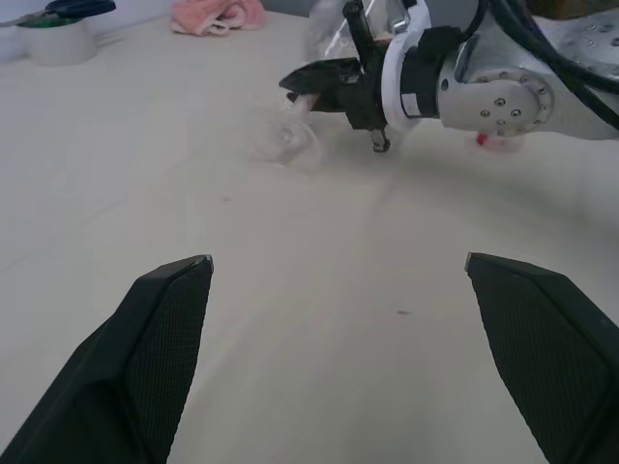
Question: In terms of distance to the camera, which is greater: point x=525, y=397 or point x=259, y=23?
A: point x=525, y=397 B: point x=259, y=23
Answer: B

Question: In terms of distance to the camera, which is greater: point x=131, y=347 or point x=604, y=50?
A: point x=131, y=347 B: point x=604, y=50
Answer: B

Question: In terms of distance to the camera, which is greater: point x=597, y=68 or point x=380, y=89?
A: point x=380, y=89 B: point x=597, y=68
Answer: A

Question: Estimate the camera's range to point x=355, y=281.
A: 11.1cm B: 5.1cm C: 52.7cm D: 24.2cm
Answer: D

